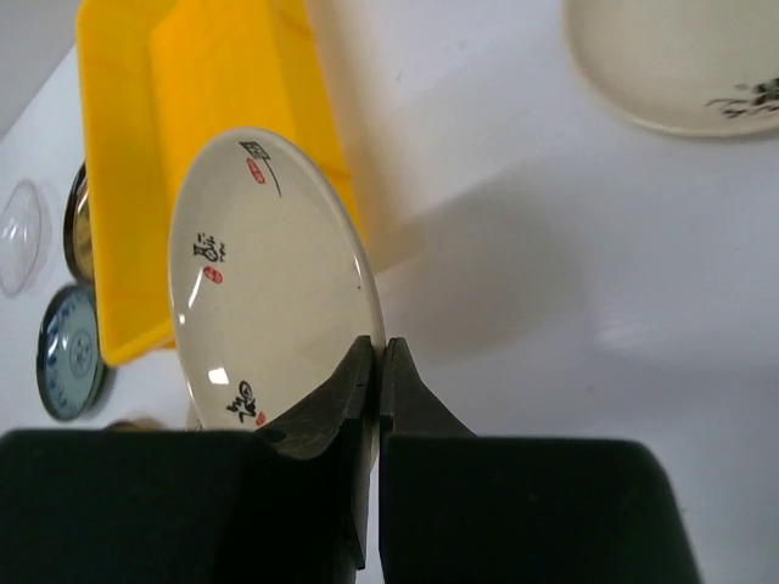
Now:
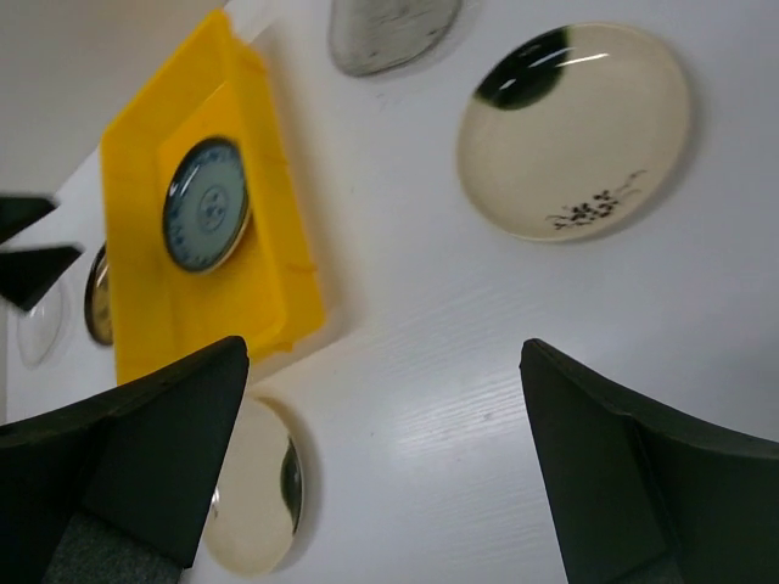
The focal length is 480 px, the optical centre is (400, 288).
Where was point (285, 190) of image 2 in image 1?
[313, 73]
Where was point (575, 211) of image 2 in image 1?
[760, 90]
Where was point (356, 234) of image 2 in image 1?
[407, 132]
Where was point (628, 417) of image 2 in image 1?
on the gripper
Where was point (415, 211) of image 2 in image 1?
[496, 98]
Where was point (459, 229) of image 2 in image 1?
[563, 122]
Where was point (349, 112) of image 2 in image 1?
out of view
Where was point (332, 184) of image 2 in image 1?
[376, 67]
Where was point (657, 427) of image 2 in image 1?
on the gripper
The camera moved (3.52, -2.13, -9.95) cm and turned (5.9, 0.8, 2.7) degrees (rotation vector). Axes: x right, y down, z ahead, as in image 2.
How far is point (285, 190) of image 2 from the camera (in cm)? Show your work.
Match in image 1: (313, 73)
Lens distortion: small
With the camera's turn undone = (313, 73) rotated by (-5.9, -0.8, -2.7) degrees = (301, 134)
Parallax in y = 134 - 190 = -56 px
Pixels from centre = 134 - 288 = -154 px
Depth = (focal length * move down - pixels from centre * move ahead) / parallax = (480 * (-2.13) - (-154) * (-9.95)) / (-56) = (-1022.4 - 1532.3) / (-56) = -2554.7 / (-56) = 45.6 cm
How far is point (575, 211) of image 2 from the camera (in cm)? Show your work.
Match in image 1: (760, 90)
Lens distortion: small
With the camera's turn undone = (760, 90) rotated by (-5.9, -0.8, -2.7) degrees = (728, 132)
Parallax in x = 728 - 575 = 153 px
Pixels from centre = 728 - 400 = 328 px
Depth = (focal length * move right - pixels from centre * move ahead) / parallax = (480 * 3.52 - 328 * (-9.95)) / 153 = (1689.6 - (-3263.6)) / 153 = 4953.2 / 153 = 32.4 cm
